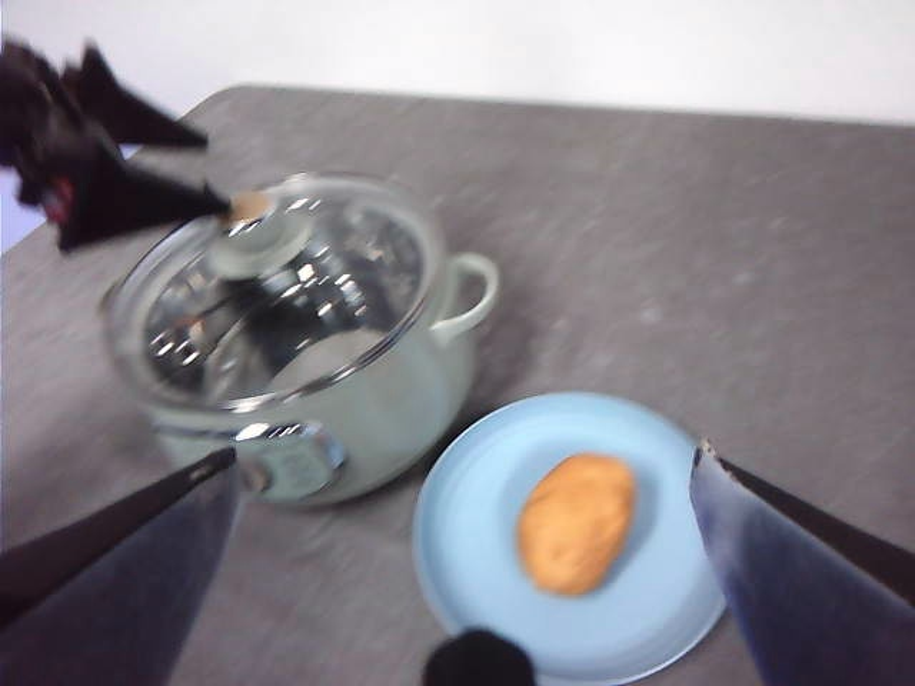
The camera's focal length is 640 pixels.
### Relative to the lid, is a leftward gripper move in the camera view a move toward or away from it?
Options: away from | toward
toward

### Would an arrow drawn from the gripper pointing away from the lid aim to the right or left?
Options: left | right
right

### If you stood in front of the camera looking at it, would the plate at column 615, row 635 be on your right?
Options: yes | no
no

